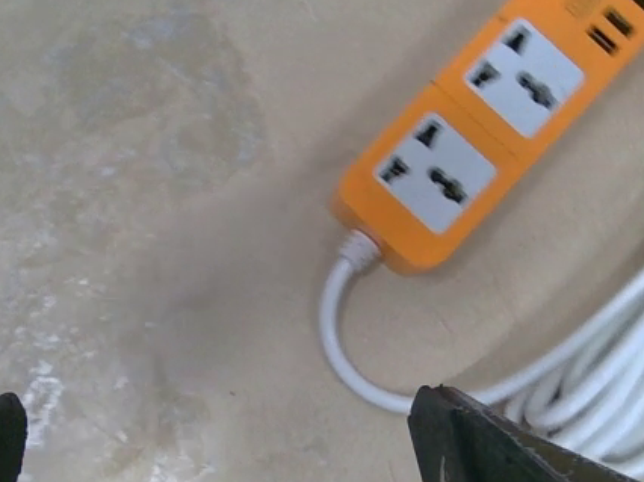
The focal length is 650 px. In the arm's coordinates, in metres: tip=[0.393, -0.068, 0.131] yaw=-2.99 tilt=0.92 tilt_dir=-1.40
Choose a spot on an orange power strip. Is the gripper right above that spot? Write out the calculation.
Orange power strip: at (501, 103)
Where the gripper would land: (244, 374)
Gap right in the picture ~ 0.094 m
Gap up in the picture ~ 0.102 m
Picture right, in the arm's axes = (cos(yaw), sin(yaw)) = (cos(-2.99), sin(-2.99)) = (-0.989, -0.151)
Picture up, in the arm's axes = (-sin(yaw), cos(yaw)) = (0.151, -0.989)
Move = gap right * picture right + gap up * picture up = 0.094 * (-0.989, -0.151) + 0.102 * (0.151, -0.989) = (-0.078, -0.115) m
Target = tip + move = (0.393, -0.068) + (-0.078, -0.115) = (0.315, -0.183) m
Distance to move = sqrt((-0.078)**2 + (-0.115)**2) = 0.139 m
Lined up (within 0.02 m)? 0.139 >= 0.02, so no
